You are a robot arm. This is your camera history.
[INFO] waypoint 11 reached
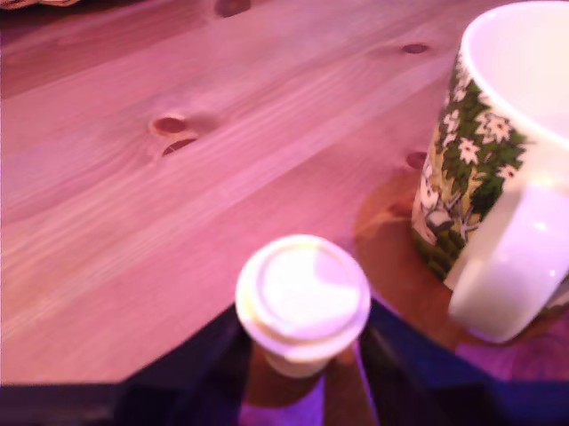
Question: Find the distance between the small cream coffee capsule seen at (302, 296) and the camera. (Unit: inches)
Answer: about 3.7 in

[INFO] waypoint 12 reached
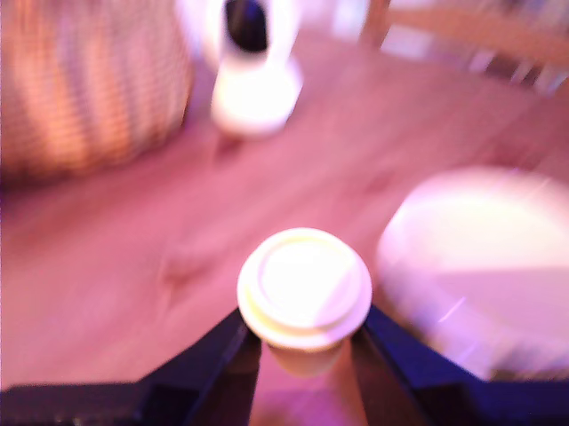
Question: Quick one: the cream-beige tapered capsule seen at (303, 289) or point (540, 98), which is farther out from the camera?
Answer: point (540, 98)

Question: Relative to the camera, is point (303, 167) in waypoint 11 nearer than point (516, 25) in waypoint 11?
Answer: nope

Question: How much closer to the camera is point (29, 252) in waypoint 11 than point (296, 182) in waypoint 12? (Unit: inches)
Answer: 6.5 in

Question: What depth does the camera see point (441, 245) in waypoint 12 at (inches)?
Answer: about 7.3 in

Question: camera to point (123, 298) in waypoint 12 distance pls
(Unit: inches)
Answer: about 9.5 in

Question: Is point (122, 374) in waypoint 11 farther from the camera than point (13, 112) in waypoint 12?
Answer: nope

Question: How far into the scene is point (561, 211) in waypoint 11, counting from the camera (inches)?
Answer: about 3.5 in

